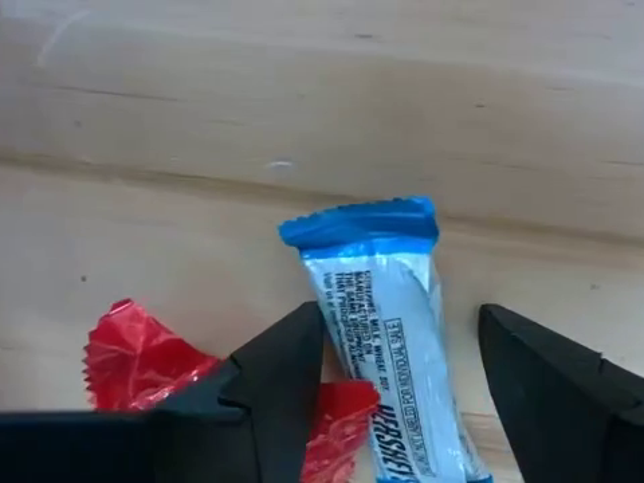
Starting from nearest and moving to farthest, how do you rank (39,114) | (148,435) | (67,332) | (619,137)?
1. (148,435)
2. (619,137)
3. (39,114)
4. (67,332)

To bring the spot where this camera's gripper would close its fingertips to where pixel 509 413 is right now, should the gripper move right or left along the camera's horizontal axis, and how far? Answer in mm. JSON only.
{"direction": "right", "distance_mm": 17}

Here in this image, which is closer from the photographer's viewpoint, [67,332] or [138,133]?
[138,133]

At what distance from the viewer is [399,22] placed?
8.4cm

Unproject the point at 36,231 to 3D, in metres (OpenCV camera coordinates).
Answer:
(-0.071, -0.002, 0.116)

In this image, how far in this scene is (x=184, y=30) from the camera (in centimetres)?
9.2

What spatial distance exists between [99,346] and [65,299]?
3.6 centimetres

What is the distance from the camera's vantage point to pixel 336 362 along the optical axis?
10.5 centimetres

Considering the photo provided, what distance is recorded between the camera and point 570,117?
0.084m

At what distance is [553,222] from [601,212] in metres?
0.010

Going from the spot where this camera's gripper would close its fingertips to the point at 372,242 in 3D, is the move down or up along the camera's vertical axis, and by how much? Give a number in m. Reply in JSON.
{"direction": "up", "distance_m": 0.020}

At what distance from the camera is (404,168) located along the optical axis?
9.4 centimetres

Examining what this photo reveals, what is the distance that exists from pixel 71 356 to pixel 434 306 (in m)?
0.104

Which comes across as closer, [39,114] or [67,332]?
[39,114]

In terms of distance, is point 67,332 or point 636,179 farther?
point 67,332

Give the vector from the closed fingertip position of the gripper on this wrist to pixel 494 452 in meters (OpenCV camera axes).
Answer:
(0.028, 0.040, 0.010)

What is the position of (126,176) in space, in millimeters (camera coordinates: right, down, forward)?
(-45, -15, 106)

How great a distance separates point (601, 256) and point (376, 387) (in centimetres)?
5.9

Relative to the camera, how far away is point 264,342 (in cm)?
8.1

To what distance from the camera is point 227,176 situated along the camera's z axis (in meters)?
0.102

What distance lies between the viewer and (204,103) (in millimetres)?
97

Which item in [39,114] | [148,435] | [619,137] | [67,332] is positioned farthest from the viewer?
[67,332]

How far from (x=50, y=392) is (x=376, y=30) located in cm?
13.5

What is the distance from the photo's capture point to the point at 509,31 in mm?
81

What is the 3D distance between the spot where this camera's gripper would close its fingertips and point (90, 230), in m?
0.081

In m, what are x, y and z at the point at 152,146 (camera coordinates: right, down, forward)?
(-0.038, -0.021, 0.102)

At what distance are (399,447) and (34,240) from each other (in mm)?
104
